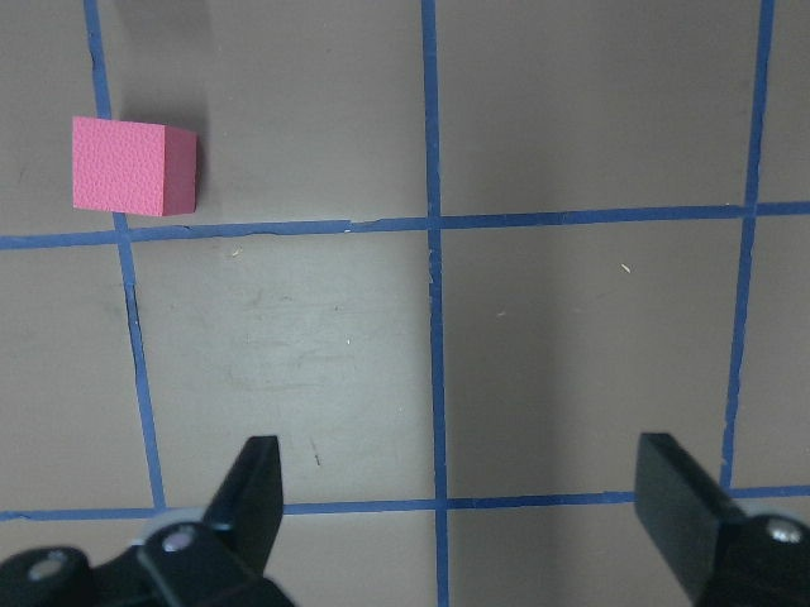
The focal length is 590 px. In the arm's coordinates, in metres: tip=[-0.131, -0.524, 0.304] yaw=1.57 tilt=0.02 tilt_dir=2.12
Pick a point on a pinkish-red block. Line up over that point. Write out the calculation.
Pinkish-red block: pixel (130, 166)
Where the gripper would land: (433, 274)
Offset right in the image: about -0.196 m
Offset up in the image: about 0.084 m
Image right, in the arm's axes = (cos(yaw), sin(yaw)) = (cos(1.57), sin(1.57)) = (0.001, 1.000)
Image up, in the arm's axes = (-sin(yaw), cos(yaw)) = (-1.000, 0.001)
Move = offset right * image right + offset up * image up = -0.196 * (0.001, 1.000) + 0.084 * (-1.000, 0.001) = (-0.084, -0.196) m
New position = tip + move = (-0.131, -0.524) + (-0.084, -0.196) = (-0.215, -0.720) m
Length of the move = sqrt((-0.084)^2 + (-0.196)^2) = 0.213 m
Lined up before moving (within 0.02 m)? 0.213 >= 0.02, so no
